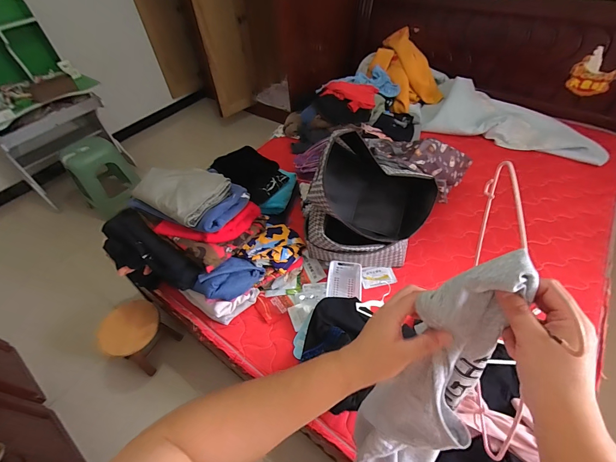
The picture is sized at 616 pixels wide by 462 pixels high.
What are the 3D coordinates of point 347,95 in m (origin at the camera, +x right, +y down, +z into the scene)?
(0.221, -0.758, 1.719)

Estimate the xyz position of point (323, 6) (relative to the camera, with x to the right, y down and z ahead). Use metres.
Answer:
(0.087, -1.297, 1.777)

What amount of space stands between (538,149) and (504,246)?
0.742m

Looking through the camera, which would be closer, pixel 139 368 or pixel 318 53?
pixel 139 368

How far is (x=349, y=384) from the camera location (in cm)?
34.6

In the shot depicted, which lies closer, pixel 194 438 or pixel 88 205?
pixel 194 438

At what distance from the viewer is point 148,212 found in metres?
1.144

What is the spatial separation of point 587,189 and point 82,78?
2717 mm

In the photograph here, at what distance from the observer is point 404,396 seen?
0.449 m

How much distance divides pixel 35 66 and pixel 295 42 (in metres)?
1.494

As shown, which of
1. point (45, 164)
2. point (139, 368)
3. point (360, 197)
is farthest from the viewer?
point (45, 164)

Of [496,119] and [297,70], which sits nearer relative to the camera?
[496,119]

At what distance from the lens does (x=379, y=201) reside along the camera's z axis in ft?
3.962

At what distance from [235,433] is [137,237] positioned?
1.020m

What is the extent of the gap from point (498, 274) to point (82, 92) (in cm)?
221.3

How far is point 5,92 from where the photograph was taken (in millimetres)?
1599

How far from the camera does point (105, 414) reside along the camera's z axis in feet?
4.530

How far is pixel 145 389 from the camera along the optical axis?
56.77 inches

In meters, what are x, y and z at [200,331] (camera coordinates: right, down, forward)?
(-0.405, 0.378, 1.162)

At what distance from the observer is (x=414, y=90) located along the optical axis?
6.071 feet

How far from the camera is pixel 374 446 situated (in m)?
0.537

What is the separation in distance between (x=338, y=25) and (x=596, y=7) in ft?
4.281

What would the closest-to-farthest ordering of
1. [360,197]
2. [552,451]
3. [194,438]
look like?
[552,451] < [194,438] < [360,197]
